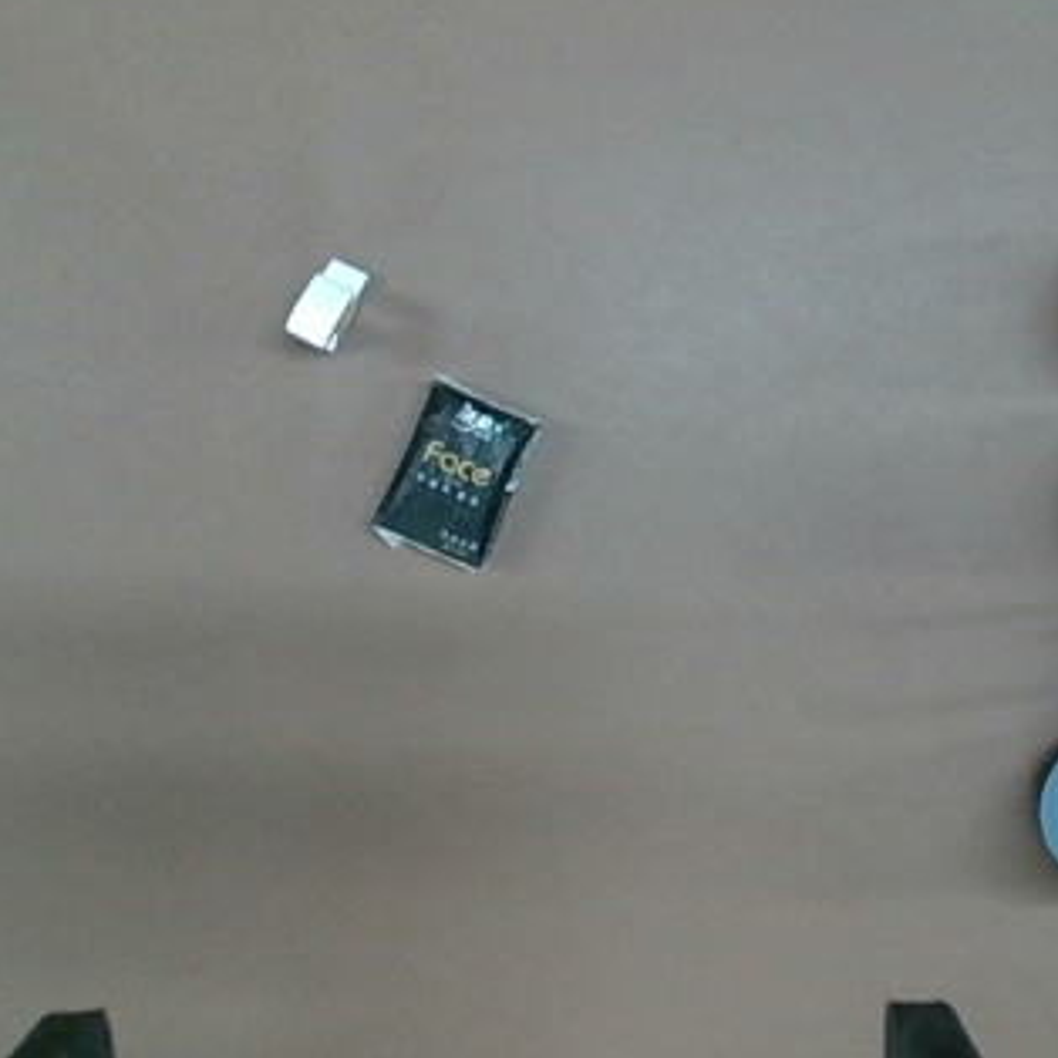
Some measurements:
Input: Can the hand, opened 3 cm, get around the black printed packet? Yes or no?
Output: No
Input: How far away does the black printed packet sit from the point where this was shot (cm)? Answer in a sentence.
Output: Judging by eye, the black printed packet is 59.7 cm from the camera.
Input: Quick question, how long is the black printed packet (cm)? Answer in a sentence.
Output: In the real world, the longest dimension of the black printed packet is about 7.4 cm.
